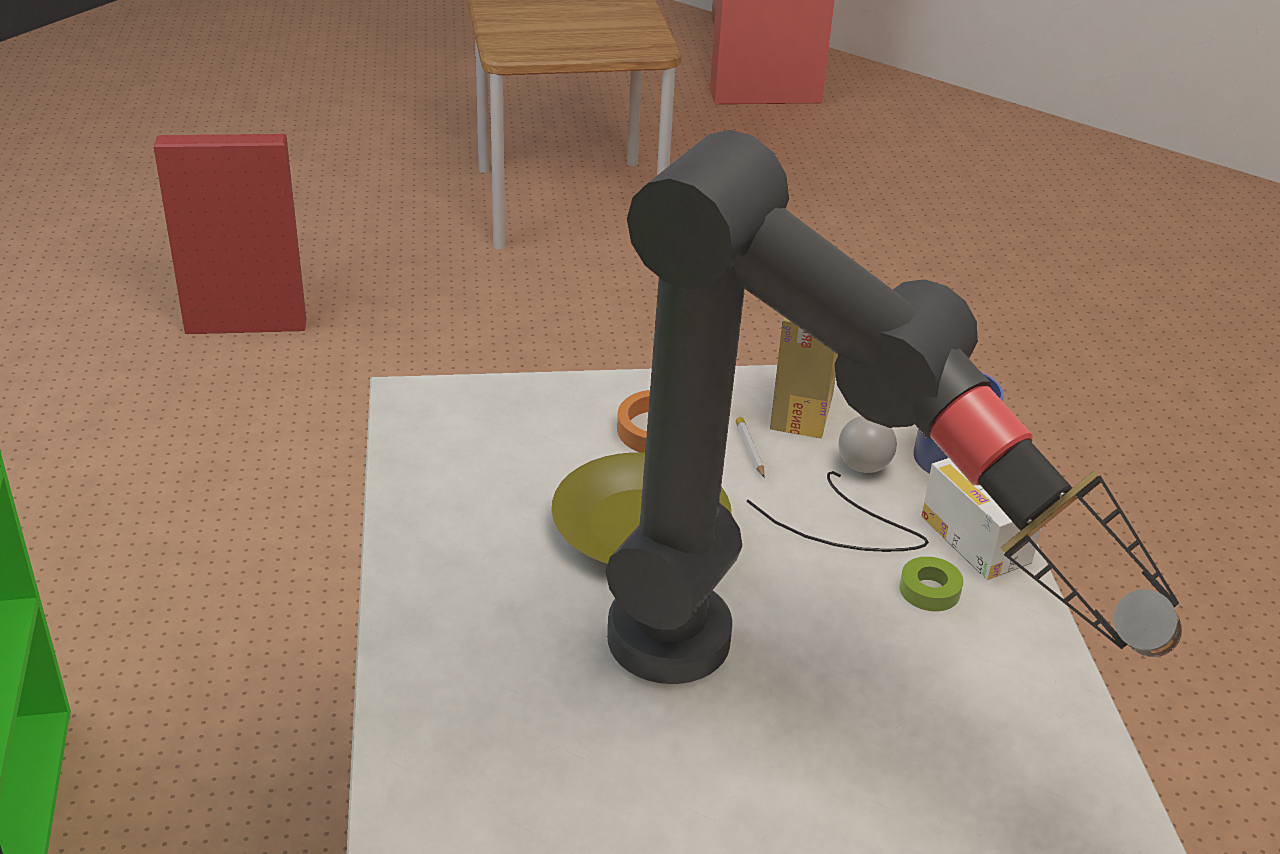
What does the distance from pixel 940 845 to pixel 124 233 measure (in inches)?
107.69

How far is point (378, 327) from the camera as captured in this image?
323.4 cm

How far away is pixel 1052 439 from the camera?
301.5cm

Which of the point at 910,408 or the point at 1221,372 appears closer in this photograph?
the point at 910,408

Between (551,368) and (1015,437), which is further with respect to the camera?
(551,368)

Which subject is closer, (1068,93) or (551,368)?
(551,368)

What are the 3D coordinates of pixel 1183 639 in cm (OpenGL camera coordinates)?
(92.5, -36.2, -257.7)

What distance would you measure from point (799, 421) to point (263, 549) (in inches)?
48.60

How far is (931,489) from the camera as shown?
1.662 meters

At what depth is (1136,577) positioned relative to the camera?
2.697m

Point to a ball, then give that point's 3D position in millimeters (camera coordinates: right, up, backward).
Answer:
[866,445], at (256, -21, -1710)

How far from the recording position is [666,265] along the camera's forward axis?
120.8 cm

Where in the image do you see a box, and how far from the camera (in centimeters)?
(972,521), 160.9 centimeters

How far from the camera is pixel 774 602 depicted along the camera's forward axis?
61.99 inches

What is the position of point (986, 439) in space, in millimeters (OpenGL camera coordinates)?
(289, -10, -1261)

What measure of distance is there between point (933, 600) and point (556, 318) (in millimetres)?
1841

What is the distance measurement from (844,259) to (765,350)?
196.8 cm

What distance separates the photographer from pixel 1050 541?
108.91 inches

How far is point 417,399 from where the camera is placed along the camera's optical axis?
6.011ft
